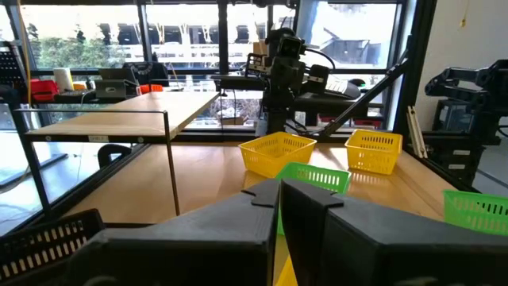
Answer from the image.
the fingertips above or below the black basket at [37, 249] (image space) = above
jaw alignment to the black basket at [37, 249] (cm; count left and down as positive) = [30, 19]
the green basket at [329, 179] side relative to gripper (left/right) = right
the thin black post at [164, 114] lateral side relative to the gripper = left
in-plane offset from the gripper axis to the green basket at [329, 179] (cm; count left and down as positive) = [-13, 18]
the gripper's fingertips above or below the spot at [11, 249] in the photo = above
